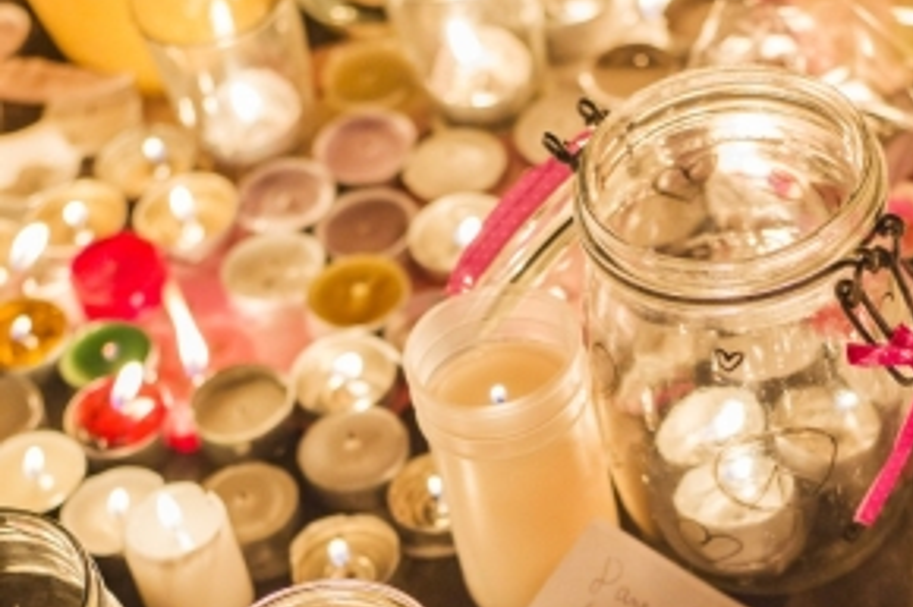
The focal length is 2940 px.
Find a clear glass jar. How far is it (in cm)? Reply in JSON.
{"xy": [735, 325], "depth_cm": 91.2}
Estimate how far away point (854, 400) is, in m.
0.965
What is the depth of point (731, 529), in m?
0.969
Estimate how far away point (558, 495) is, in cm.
96.9
